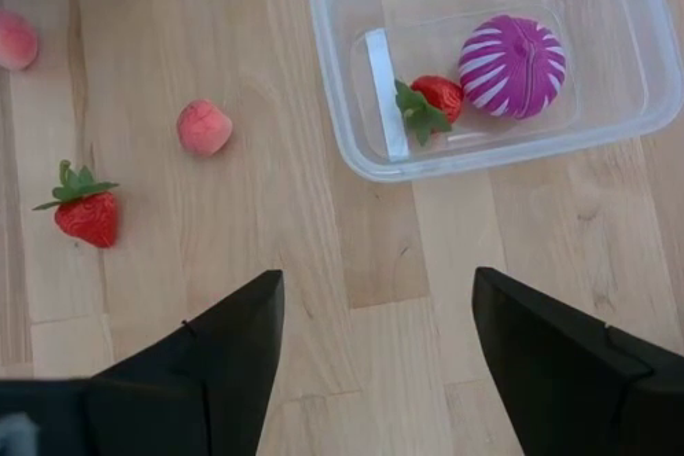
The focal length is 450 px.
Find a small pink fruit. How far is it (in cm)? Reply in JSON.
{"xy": [4, 39], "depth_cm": 25.1}
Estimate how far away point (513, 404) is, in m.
0.085
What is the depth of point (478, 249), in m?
0.262
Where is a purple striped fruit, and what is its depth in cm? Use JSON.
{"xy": [514, 63], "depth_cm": 22.7}
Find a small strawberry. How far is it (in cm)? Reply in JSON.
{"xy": [87, 214], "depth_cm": 23.9}
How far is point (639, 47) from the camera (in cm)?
22.9
